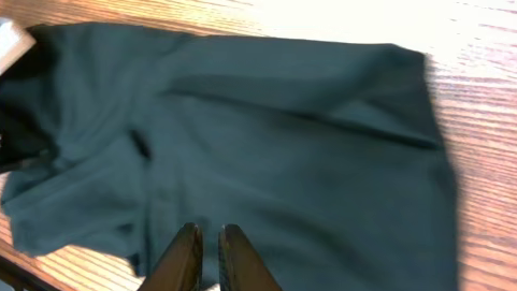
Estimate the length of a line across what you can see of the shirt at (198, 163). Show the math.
Actual size ~ 33.0 cm
Opposite edges: (51, 153), (456, 183)
Apparent size = sqrt((456 - 51)**2 + (183 - 153)**2) = 406 px
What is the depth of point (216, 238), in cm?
28.2
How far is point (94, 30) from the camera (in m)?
0.31
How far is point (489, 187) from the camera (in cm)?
20.6
